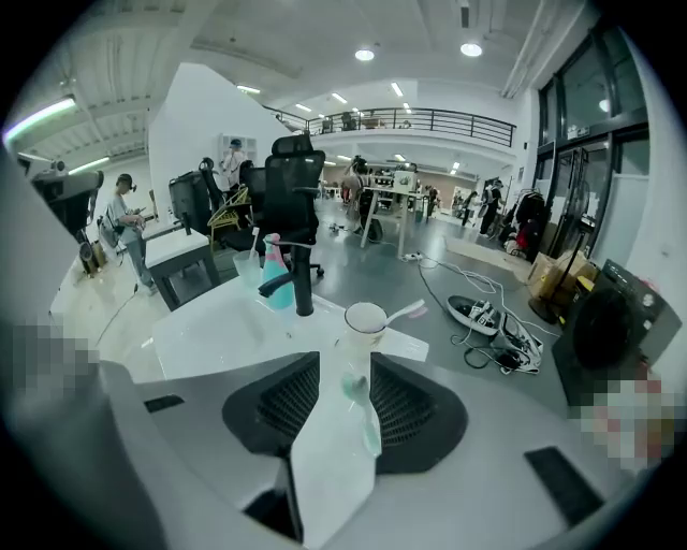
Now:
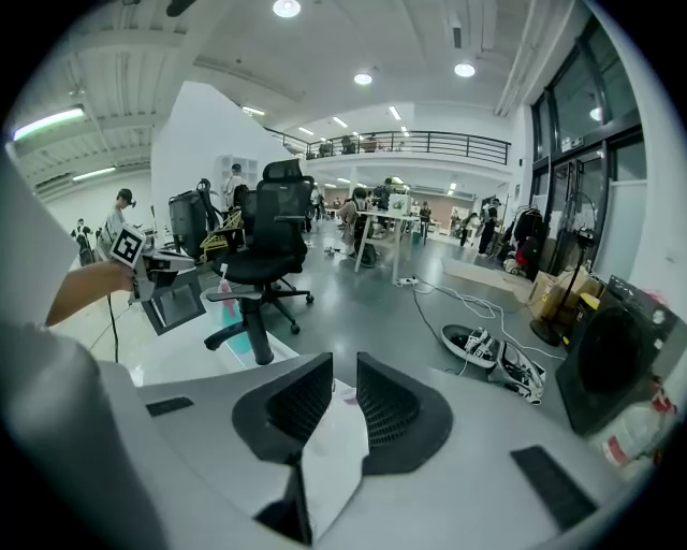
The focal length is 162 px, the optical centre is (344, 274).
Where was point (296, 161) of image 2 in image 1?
[306, 136]
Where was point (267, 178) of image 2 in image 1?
[276, 153]
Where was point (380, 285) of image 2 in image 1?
[386, 259]
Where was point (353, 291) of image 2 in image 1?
[360, 265]
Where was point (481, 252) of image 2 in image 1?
[482, 233]
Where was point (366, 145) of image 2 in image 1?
[367, 122]
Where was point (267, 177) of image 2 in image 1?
[276, 152]
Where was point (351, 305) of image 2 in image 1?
[360, 277]
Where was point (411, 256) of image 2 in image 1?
[415, 233]
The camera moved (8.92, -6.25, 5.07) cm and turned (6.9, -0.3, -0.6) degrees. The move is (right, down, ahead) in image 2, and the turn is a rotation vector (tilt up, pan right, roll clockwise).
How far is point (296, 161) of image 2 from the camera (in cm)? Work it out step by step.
Same point in image 1: (306, 136)
Lens distortion: too large to triangulate
Depth ≈ 102.0 cm
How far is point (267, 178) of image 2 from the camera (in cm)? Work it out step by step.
Same point in image 1: (276, 153)
Lens distortion: too large to triangulate
Depth ≈ 110.8 cm
